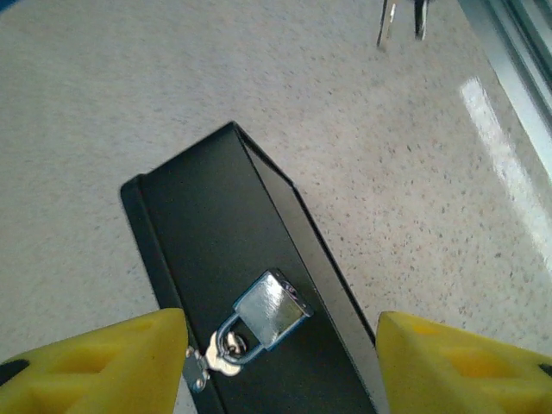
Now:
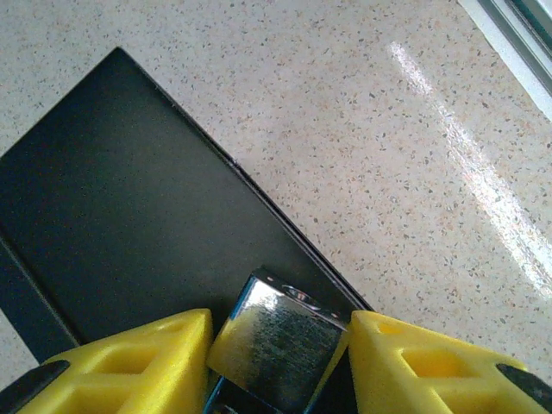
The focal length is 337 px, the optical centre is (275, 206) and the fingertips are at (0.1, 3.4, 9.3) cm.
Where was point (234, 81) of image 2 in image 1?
[302, 118]
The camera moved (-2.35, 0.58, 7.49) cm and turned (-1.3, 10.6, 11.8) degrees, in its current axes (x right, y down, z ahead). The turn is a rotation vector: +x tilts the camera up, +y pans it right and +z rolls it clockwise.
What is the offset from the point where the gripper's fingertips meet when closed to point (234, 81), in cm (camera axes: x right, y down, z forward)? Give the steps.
Same point in image 1: (302, 118)
Lens distortion: small
Corrected for the turn = (302, 118) rotated by (1.3, -10.6, -11.8) degrees = (220, 112)
Parallax in y = 112 - 81 = 31 px
Pixels from centre = 112 - 206 = -94 px
Depth = (focal length * move down - pixels from centre * move ahead) / parallax = (337 * 0.58 - (-94) * 7.49) / 31 = (195.46 - (-704.06)) / 31 = 899.52 / 31 = 29.0 cm
Right of the camera = (x - centre x) * depth / focal length = (234 - 275) * 29.0 / 337 = -3.5 cm
Down from the camera = (y - centre y) * depth / focal length = (81 - 206) * 29.0 / 337 = -10.8 cm
Offset = (right, down, depth) - fingertips = (-3.5, -10.8, 29.0) - (0.1, 3.4, 9.3) = (-3.6, -14.2, 19.7) cm
Between the fingers? no
